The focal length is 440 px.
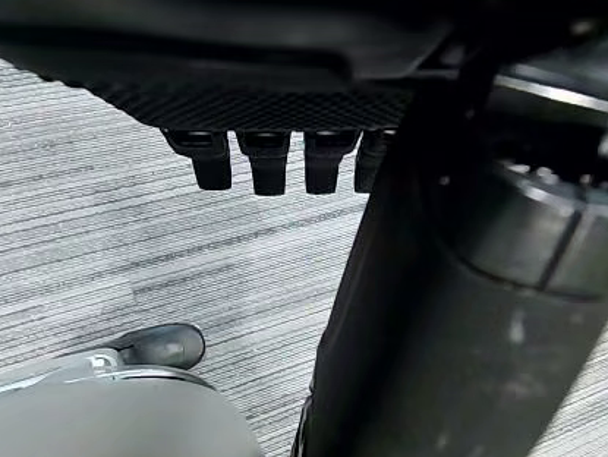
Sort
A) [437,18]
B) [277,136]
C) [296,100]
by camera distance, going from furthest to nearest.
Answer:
[277,136] → [296,100] → [437,18]

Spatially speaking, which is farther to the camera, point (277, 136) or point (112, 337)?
point (112, 337)

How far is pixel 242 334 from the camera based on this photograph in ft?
2.001

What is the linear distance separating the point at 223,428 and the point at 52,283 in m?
0.547

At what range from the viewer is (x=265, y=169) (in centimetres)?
19.1

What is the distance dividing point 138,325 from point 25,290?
0.472ft

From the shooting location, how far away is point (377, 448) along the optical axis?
0.219 ft

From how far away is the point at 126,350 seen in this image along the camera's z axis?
1.823 ft

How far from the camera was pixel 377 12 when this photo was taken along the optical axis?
0.174ft

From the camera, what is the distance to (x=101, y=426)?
10.3 centimetres

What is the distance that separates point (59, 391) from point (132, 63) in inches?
3.98

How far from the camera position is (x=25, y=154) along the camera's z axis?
22.90 inches

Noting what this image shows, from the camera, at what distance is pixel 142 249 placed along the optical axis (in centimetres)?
59.8

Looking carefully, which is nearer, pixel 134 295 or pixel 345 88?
pixel 345 88

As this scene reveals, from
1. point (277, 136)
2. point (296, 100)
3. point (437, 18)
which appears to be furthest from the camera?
point (277, 136)

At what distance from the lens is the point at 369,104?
0.257 ft

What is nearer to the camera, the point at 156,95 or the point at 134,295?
the point at 156,95

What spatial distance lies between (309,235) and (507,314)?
60.5 centimetres

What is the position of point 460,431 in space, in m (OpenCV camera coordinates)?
(0.022, 0.028, 0.060)

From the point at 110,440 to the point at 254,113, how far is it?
81 millimetres

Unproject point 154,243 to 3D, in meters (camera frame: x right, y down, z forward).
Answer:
(-0.203, 0.022, 0.602)

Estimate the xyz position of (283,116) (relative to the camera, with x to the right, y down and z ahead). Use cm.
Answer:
(-0.4, -2.0, 8.2)
